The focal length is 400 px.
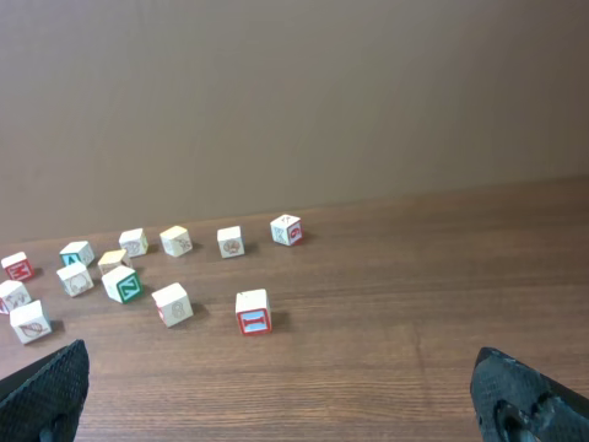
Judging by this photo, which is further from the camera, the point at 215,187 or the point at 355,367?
the point at 215,187

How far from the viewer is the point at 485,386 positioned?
0.091 meters

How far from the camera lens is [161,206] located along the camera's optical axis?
25.49 inches

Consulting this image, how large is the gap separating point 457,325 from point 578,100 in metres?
0.410

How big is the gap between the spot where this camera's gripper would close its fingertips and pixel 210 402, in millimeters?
257

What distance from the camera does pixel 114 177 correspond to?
628 millimetres

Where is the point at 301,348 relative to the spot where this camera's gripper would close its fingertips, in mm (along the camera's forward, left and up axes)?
(265, -9, -80)

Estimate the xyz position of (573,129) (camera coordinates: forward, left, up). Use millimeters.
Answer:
(575, -396, 130)

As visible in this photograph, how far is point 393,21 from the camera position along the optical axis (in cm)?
52.1

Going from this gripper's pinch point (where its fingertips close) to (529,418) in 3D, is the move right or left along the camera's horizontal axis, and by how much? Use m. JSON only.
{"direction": "right", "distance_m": 0.048}

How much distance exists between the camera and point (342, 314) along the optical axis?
0.392m

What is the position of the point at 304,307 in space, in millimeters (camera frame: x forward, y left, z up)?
(410, -10, -89)

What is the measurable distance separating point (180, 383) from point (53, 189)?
466mm

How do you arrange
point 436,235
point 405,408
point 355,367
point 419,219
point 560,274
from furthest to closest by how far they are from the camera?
point 419,219 → point 436,235 → point 560,274 → point 355,367 → point 405,408

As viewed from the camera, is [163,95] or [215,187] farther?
[215,187]

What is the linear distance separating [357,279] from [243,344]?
14.6cm

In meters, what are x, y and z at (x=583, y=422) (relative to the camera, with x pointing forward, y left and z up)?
(0.063, -0.045, -0.032)

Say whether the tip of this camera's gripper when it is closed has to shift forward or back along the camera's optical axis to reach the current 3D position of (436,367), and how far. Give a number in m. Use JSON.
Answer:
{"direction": "forward", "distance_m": 0.224}

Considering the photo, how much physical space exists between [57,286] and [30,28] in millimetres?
359

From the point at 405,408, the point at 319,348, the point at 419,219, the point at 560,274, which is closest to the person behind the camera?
the point at 405,408

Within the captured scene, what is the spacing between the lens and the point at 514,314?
35.8 centimetres

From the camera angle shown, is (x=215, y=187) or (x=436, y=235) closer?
(x=436, y=235)

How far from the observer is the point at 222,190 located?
0.632 meters

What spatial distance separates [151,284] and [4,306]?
0.178 m

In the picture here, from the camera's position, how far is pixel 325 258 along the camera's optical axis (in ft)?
1.614

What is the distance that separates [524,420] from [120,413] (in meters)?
0.328

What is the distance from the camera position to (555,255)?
1.407ft
